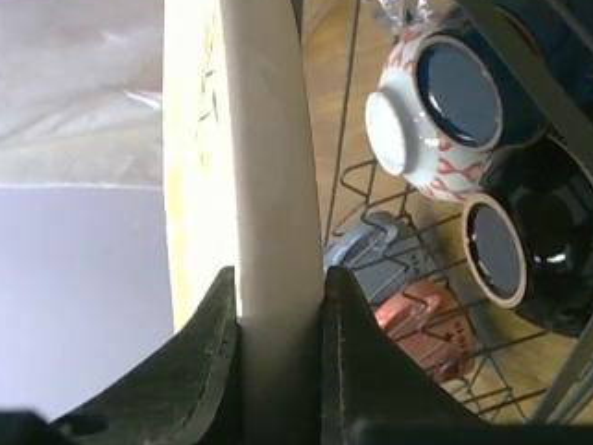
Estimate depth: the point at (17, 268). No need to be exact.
It's 86 centimetres away.
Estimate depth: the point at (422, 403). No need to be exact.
It's 8 centimetres away.
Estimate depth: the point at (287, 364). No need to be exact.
It's 9 centimetres away.
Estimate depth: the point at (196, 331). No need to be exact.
It's 11 centimetres away.
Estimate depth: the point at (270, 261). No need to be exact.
It's 11 centimetres away.
